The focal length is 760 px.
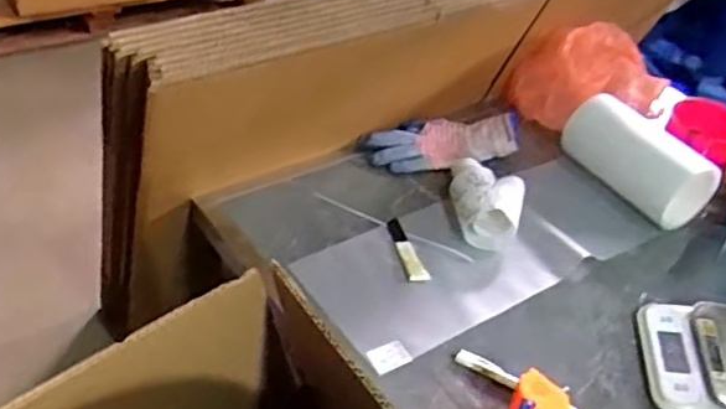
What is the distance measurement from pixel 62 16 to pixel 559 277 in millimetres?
1557

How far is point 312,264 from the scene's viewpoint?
0.879 m

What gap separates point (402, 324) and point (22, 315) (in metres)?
0.789

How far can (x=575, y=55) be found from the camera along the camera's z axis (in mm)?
1071

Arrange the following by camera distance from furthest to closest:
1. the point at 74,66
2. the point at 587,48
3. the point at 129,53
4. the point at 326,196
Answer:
the point at 74,66, the point at 587,48, the point at 326,196, the point at 129,53

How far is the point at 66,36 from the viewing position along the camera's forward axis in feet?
6.254

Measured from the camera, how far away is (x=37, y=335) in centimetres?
128.6

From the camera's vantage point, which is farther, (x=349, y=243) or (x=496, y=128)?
(x=496, y=128)

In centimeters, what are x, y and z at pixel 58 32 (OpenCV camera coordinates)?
(-76.2, -43.0, 190.9)

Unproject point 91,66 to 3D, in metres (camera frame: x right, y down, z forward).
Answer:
(-0.660, -0.335, 1.849)

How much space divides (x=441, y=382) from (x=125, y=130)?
46.8 centimetres

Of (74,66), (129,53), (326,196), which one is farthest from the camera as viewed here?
(74,66)

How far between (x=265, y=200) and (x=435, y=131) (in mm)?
252

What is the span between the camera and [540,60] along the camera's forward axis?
3.512 feet

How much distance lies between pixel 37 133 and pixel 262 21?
114.0cm

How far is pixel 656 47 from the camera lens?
5.440 feet

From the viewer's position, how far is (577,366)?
2.558 ft

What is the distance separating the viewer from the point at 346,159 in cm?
102.4

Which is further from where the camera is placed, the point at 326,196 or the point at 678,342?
the point at 326,196

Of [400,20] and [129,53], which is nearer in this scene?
[129,53]

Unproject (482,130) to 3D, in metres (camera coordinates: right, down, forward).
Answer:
(0.159, -0.098, 1.015)

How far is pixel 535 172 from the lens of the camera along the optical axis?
100.7 cm

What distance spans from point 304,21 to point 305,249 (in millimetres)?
259
